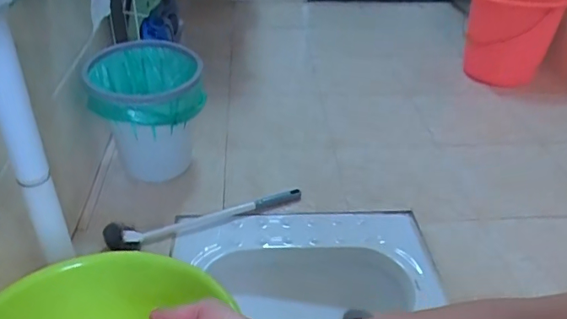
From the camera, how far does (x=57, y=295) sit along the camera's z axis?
0.573 metres

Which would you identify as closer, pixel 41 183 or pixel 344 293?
pixel 41 183

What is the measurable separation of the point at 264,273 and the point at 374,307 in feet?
0.850

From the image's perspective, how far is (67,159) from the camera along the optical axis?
107.9 cm

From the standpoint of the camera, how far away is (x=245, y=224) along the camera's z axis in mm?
1106

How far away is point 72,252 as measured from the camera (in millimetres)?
827

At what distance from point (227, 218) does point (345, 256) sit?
0.279 meters

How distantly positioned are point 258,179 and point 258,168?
41 mm

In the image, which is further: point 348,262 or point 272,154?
point 272,154

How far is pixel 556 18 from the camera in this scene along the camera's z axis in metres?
1.589

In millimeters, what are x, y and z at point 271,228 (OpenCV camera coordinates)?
(-28, 157, 1114)

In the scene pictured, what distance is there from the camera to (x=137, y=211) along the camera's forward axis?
115.3 centimetres

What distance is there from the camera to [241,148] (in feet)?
4.828

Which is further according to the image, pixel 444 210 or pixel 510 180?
pixel 510 180

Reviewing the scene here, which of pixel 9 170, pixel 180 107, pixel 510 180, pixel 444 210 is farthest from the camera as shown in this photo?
pixel 510 180

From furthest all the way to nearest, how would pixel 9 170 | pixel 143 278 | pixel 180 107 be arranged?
1. pixel 180 107
2. pixel 9 170
3. pixel 143 278

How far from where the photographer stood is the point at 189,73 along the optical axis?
1.154m

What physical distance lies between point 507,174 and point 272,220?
65.8cm

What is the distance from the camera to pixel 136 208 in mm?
1150

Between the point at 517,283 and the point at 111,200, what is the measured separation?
3.118ft

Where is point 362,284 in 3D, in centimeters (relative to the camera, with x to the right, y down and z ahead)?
(17.5, 27.8, 108.1)

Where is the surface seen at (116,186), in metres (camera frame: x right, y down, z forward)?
(-0.389, 0.062, 1.130)

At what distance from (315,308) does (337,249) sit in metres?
0.149
